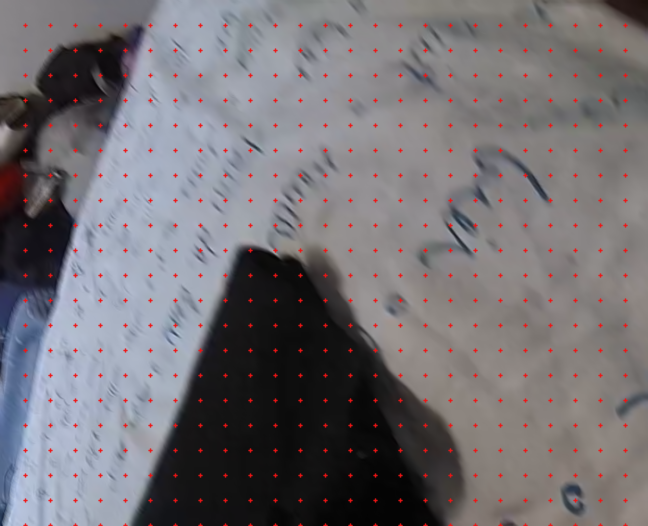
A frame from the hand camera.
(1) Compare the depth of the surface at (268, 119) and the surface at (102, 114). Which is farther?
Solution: Comparing how far the surface at (268, 119) and the surface at (102, 114) are from the camera, the farther is the surface at (102, 114).
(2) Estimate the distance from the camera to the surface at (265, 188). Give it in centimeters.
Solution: The distance from the camera to the surface at (265, 188) is 24.7 cm.
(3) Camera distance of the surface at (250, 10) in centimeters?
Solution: The surface at (250, 10) has a depth from the camera of 33.9 cm.
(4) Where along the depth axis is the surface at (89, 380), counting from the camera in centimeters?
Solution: Along the camera's viewing axis, the surface at (89, 380) is 46.1 cm out.
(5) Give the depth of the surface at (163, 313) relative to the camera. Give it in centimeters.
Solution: The distance between the lens and the surface at (163, 313) is 32.2 cm.
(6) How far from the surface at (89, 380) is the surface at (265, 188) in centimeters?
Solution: The segment joining the surface at (265, 188) and the surface at (89, 380) has a length of 29.7 cm.
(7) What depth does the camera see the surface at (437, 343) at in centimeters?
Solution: The surface at (437, 343) is at a depth of 14.5 cm.
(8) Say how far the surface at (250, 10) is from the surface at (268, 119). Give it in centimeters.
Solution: The straight-line distance between the surface at (250, 10) and the surface at (268, 119) is 11.6 cm.
